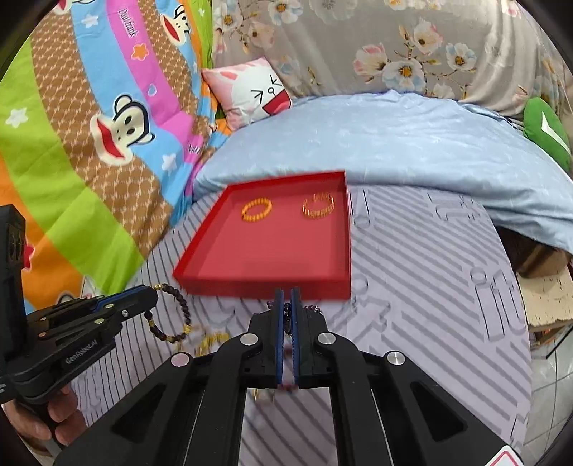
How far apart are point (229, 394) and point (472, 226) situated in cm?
40.2

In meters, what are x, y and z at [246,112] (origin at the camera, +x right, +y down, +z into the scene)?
(-0.178, -0.553, 0.827)

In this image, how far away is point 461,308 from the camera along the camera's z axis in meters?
0.195

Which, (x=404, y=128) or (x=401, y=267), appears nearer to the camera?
(x=401, y=267)

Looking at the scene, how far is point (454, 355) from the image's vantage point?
0.531 ft

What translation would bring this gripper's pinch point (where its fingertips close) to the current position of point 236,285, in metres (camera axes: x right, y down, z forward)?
(-0.064, 0.018, 0.133)

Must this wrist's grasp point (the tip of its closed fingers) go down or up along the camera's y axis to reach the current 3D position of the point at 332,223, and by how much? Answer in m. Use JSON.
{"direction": "up", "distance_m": 0.065}

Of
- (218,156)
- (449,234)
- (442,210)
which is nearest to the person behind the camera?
(449,234)

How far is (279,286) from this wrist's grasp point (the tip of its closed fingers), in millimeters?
118

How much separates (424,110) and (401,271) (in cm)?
81.4

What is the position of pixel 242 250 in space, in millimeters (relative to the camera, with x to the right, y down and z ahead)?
(-74, 15, 359)

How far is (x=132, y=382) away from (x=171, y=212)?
1.290 ft

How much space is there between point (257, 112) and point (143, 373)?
98.5 centimetres

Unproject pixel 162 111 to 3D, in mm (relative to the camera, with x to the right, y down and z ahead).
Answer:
(-375, -389, 504)

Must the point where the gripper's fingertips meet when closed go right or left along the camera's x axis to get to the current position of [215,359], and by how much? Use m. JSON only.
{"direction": "left", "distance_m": 0.026}

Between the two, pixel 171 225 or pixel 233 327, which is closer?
pixel 233 327

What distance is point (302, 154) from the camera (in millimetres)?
507

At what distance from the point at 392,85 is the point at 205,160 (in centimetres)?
95.4

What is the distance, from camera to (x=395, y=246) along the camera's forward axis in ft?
0.958

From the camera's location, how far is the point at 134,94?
0.397 metres

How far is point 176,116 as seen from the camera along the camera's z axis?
1.805 ft

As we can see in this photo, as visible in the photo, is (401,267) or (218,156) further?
(218,156)

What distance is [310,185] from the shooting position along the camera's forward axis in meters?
0.414

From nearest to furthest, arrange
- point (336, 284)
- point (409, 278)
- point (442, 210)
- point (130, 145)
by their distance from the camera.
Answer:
point (336, 284)
point (409, 278)
point (442, 210)
point (130, 145)

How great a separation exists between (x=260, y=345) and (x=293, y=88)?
4.082 feet

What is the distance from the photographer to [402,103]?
0.742 metres

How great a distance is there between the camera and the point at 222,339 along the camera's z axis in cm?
25.0
